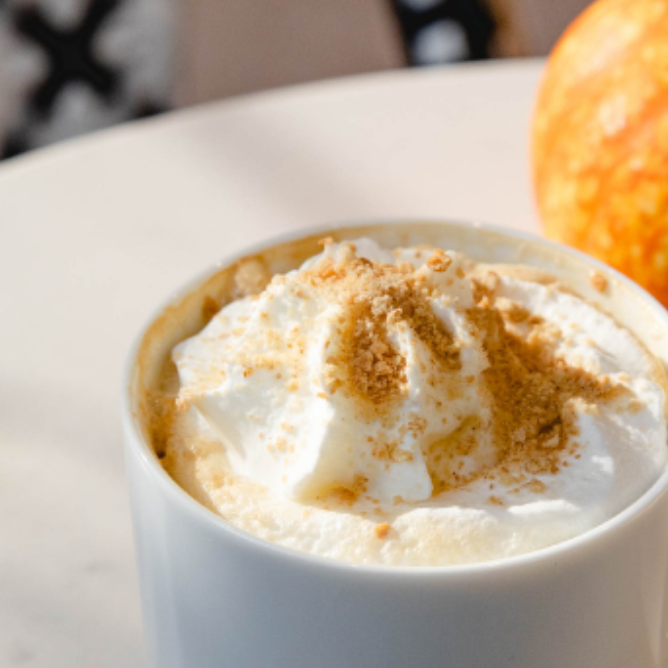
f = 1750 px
1. How far does the camera sit from the swirl of whipped cream @ (x=413, y=377)?
24.4 cm
2. Does the point at (x=606, y=485) appear closer to the camera than the point at (x=100, y=493) in this picture? Answer yes or no.
Yes
3. Is the point at (x=28, y=217) more than 60 cm from where the picture was taken? Answer yes or no.
No
4. depth from camera for the point at (x=434, y=350)
24.9 cm
5. Let me check the distance from the swirl of whipped cream @ (x=413, y=377) to the point at (x=100, y=493).
10.8 cm
